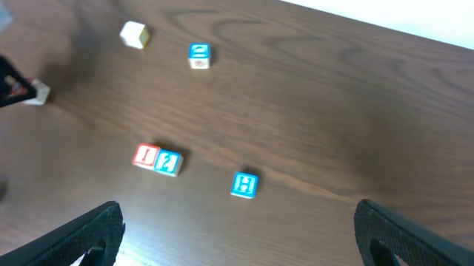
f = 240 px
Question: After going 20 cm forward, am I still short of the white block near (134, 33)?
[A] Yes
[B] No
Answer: [A] Yes

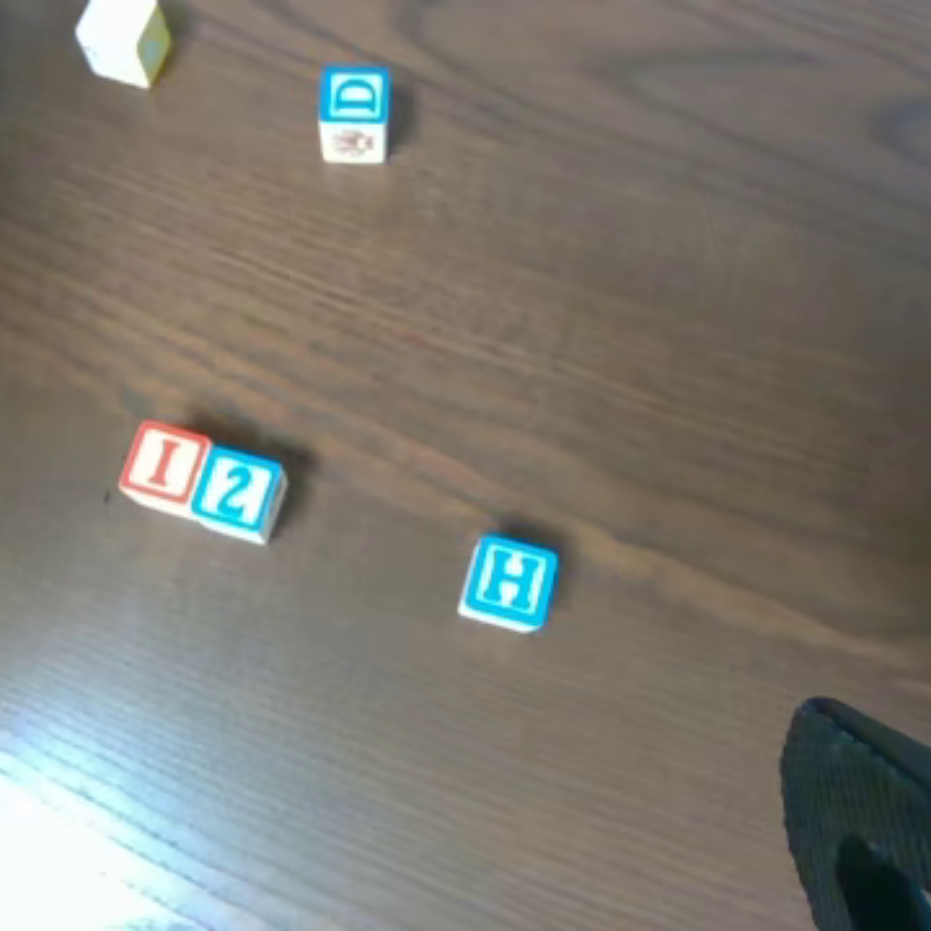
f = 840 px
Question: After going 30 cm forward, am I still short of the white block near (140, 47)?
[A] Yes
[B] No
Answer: [A] Yes

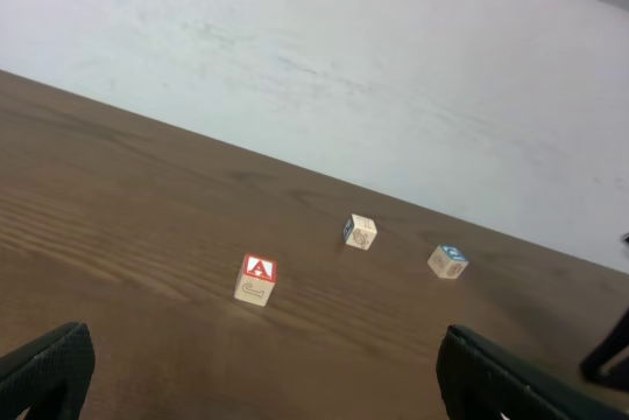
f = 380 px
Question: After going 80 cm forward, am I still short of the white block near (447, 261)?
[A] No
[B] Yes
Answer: [A] No

